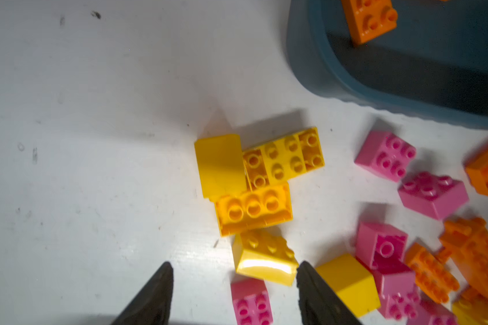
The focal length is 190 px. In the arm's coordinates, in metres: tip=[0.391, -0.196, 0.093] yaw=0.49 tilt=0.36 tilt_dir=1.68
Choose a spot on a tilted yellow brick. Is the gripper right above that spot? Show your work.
Tilted yellow brick: at (264, 260)
Spot straight below the gripper: (220, 213)
Error right in the picture ≈ 0.031 m
Error up in the picture ≈ -0.028 m
Picture right, in the arm's axes = (cos(yaw), sin(yaw)) = (cos(0.49), sin(0.49)) = (0.882, 0.471)
Picture up, in the arm's axes = (-sin(yaw), cos(yaw)) = (-0.471, 0.882)
Move = error right · picture right + error up · picture up = 0.031 · (0.882, 0.471) + (-0.028) · (-0.471, 0.882) = (0.041, -0.010) m
Goal = tip + move = (0.391, -0.196) + (0.041, -0.010) = (0.432, -0.206) m
Distance to move = √(0.041² + (-0.010)²) = 0.042 m
Lined up (within 0.02 m)? 0.042 ≥ 0.02, so no
